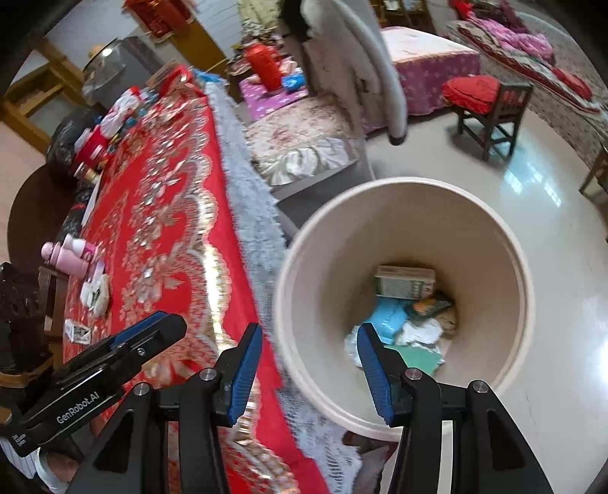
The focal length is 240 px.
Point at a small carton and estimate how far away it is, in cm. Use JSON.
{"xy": [404, 282], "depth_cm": 37.6}
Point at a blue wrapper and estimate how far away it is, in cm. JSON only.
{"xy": [389, 316], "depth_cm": 38.3}
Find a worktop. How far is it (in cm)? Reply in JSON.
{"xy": [159, 227], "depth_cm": 30.6}
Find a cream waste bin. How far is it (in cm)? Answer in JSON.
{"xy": [410, 183], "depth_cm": 22.8}
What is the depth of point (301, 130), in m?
0.695
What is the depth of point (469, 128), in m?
0.914
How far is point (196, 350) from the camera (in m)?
0.200
